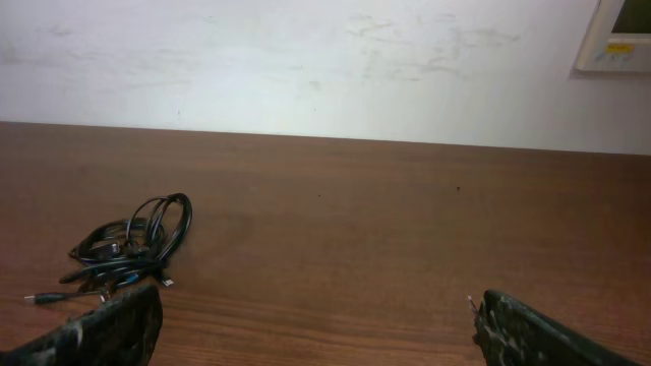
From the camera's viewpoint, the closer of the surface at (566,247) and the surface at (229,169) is the surface at (566,247).
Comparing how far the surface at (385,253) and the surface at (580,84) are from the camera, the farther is the surface at (580,84).
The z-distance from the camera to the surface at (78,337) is 6 centimetres.
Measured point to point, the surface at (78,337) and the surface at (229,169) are 46 centimetres apart.
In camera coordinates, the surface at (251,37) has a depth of 56 centimetres.
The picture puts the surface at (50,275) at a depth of 32 centimetres.
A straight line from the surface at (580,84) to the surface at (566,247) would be 34 centimetres long.
